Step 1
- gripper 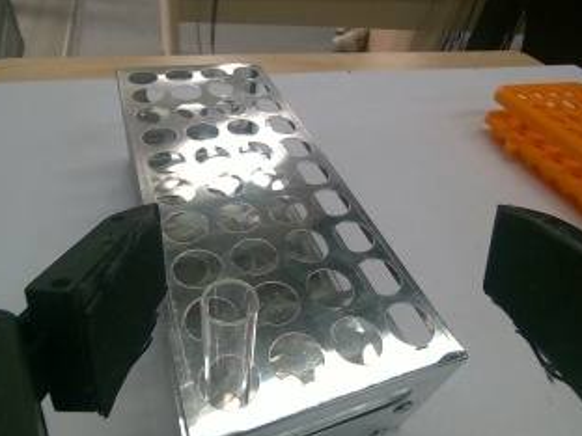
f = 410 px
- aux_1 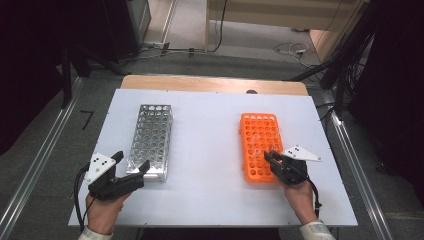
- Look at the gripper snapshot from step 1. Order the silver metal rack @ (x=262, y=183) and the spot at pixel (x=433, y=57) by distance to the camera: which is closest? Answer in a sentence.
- The silver metal rack @ (x=262, y=183) is closer.
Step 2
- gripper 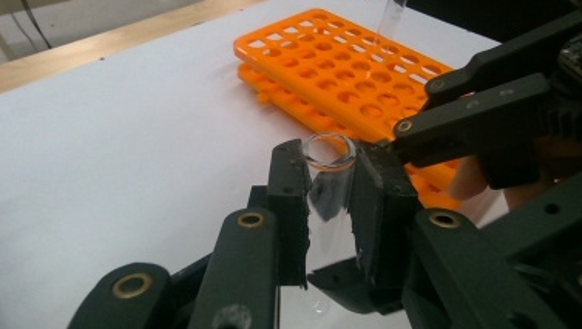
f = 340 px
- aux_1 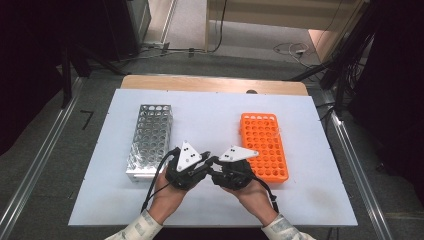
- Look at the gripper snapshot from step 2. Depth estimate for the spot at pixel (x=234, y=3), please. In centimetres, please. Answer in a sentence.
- Its depth is about 52.2 cm.
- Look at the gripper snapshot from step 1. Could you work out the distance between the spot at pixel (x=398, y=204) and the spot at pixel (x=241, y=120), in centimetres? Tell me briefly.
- Looks like 14.9 cm.
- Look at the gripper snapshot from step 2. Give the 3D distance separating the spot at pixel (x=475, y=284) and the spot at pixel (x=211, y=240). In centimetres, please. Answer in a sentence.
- The distance is about 19.8 cm.
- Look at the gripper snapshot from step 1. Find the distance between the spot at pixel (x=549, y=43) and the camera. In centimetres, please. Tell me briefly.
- Close to 128.4 cm.
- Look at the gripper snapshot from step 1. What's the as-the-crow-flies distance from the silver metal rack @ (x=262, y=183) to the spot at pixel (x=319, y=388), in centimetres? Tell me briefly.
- Just about 10.3 cm.
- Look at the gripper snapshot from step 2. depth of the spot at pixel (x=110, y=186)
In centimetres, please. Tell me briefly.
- 25.7 cm from the camera.
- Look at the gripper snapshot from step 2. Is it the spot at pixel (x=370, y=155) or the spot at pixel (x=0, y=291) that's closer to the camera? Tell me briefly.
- Looks like the spot at pixel (x=370, y=155).
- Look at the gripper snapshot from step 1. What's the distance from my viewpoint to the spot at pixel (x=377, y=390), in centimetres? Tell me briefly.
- Approximately 13.8 cm.
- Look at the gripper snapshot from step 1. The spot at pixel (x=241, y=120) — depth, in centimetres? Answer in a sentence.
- That's 24.0 cm.
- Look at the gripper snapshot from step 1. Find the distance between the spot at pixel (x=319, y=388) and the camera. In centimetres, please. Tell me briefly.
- 13.1 cm or so.
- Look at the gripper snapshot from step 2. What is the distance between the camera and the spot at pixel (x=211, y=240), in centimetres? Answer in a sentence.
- Its depth is about 23.0 cm.
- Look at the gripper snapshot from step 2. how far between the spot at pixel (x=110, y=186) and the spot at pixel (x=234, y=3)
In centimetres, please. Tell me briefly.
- Around 38.0 cm.
